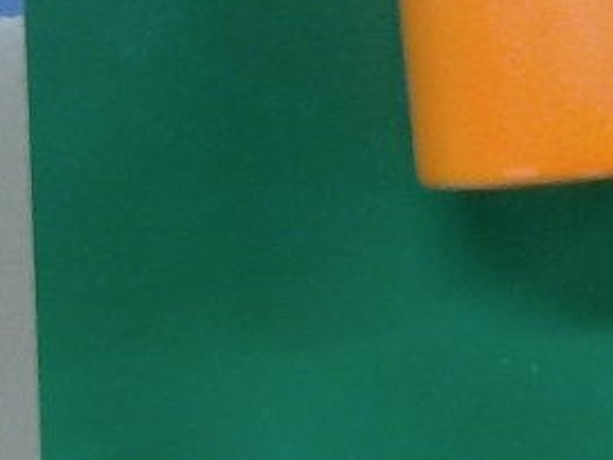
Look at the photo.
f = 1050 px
> Give the depth of the spot at 309,425 relative to the camera.
152mm
> Hey, which is nearer the camera, the spot at 386,215 or the spot at 598,16?
the spot at 598,16
> What's the depth to the spot at 244,379?
152mm
> In this photo, does the spot at 215,23 lie less than 240mm from the point the shot was taken from? (yes/no)
yes
> Can you measure the spot at 343,314 to the spot at 386,215?
16mm
> How far is the spot at 188,427 to the spot at 215,23?
58mm
> distance camera the spot at 188,427
153mm
